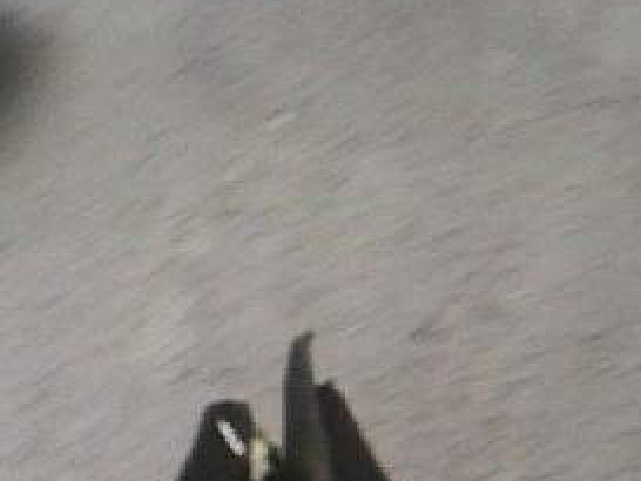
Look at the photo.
the depth at the surface at (440, 195)? Give it in cm. Format: JSON
=> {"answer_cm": 40.2}
distance camera the surface at (177, 22)
Give it in cm. Format: JSON
=> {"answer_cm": 46.7}
please estimate depth for the surface at (557, 209)
Give it in cm. Format: JSON
=> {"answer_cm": 40.1}
